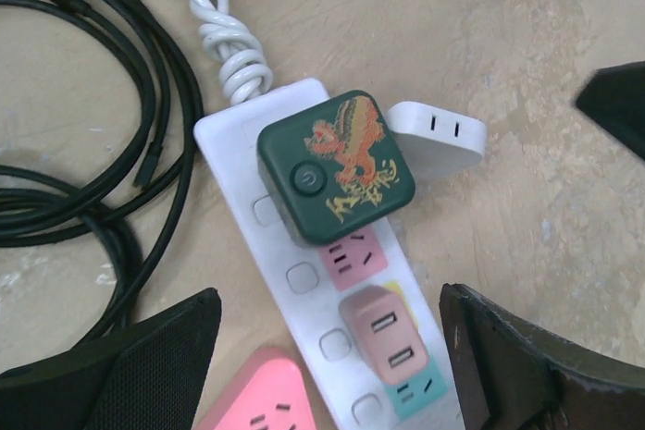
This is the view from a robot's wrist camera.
Assuming the lens faces north, is the teal plug at pixel (413, 395) west or east of the pink triangular socket? -> East
To set a cup at the far left of the pair in the image, next to which object should it go, the pink triangular socket or the teal plug at pixel (413, 395)? -> The pink triangular socket
If the items were listed from top to bottom as they appear in the image, would the dark green square plug at pixel (333, 171) come before the pink triangular socket? -> Yes
